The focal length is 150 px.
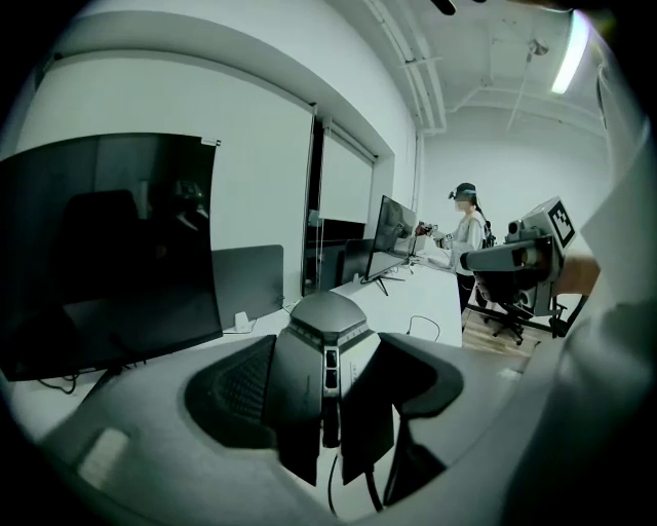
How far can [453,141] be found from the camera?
1706 millimetres

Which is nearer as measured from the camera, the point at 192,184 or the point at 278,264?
the point at 192,184

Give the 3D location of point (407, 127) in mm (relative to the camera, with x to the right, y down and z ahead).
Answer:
(1007, -1699, 1495)

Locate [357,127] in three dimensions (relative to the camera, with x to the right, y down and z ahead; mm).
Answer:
(205, -926, 878)

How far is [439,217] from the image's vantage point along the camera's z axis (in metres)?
2.093

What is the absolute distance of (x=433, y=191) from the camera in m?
2.080

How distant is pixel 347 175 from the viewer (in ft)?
3.546

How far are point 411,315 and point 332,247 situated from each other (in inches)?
31.16

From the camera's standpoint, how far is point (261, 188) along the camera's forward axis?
1.896 ft

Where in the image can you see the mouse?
(320, 354)

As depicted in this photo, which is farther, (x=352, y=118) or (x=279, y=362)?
(x=352, y=118)

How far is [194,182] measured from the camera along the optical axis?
171 millimetres

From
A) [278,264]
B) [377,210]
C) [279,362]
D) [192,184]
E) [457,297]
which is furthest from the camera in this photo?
[377,210]

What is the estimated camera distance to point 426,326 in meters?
0.513

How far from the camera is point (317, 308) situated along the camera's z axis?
0.095 metres

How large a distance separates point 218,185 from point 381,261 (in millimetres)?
755

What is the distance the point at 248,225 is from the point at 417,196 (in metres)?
2.395

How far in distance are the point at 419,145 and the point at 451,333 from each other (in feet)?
8.970
